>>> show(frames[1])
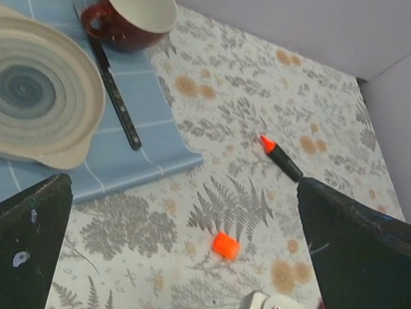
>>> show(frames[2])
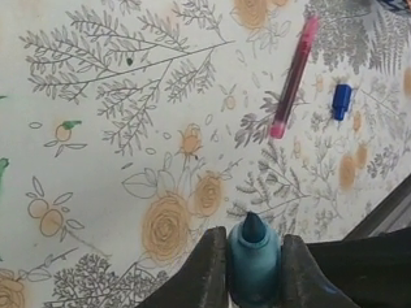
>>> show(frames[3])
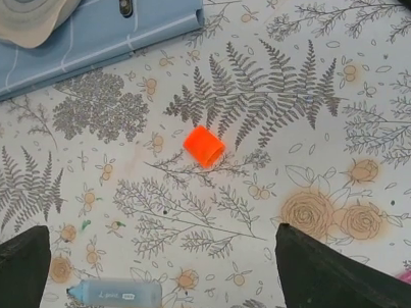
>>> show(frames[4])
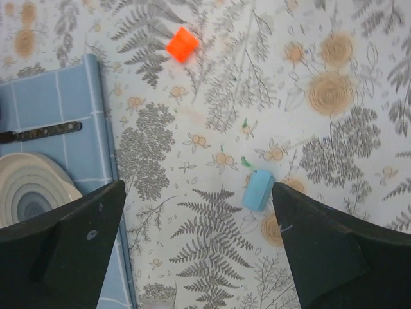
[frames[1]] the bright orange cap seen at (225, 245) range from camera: 50.7 centimetres.
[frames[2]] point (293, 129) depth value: 41.3 centimetres.
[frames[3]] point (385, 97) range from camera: 32.9 centimetres.
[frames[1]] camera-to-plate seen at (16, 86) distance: 43.2 centimetres.
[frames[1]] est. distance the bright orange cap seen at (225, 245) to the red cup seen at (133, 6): 34.9 centimetres.
